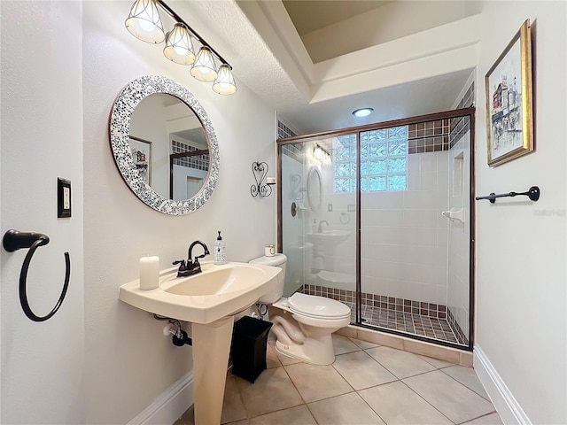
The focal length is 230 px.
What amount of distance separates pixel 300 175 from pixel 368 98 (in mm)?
1071

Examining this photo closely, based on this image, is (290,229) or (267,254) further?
(290,229)

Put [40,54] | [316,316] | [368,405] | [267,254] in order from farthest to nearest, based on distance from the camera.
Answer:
[267,254] > [316,316] > [368,405] > [40,54]

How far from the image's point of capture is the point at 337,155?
2664mm

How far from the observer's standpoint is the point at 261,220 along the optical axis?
7.14 feet

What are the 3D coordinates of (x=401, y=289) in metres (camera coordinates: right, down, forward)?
(1.37, 0.89, 2.65)

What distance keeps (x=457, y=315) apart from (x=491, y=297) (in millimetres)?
817

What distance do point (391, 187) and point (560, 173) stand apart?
1.82m

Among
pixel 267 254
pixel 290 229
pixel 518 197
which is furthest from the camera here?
pixel 290 229

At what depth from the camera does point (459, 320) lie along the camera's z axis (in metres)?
2.03

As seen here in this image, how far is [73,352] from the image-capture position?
80cm

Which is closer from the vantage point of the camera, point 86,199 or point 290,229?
point 86,199

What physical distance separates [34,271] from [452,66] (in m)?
2.54

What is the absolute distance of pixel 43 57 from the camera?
25.2 inches

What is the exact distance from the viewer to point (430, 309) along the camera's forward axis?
98.7 inches

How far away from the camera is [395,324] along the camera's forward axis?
225cm

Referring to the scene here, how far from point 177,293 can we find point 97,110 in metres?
0.86

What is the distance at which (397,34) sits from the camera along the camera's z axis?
2129 mm

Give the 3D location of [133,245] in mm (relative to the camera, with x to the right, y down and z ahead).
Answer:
(-708, 157, 1075)

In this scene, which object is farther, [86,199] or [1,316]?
[86,199]

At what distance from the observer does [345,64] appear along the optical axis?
80.7 inches

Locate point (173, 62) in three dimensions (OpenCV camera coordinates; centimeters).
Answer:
(-61, -83, 127)

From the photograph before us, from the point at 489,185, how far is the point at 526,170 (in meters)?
0.46
